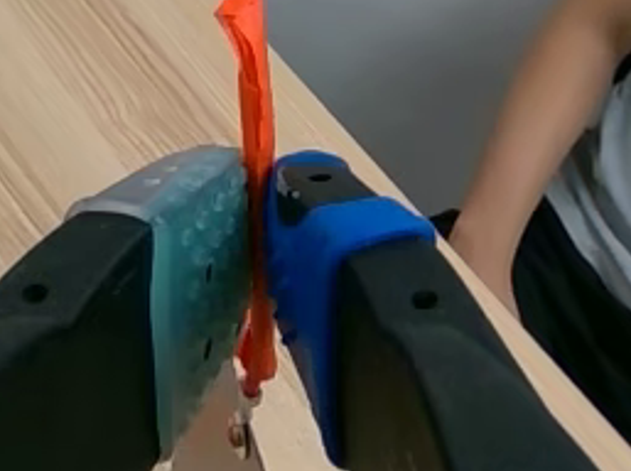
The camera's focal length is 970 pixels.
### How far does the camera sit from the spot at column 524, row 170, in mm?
787

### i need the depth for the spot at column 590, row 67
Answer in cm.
78.7

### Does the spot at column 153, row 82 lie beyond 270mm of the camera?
Yes

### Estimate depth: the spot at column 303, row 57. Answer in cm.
109.9

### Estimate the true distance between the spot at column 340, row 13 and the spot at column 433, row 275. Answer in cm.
98.4

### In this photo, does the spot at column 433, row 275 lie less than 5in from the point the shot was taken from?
Yes

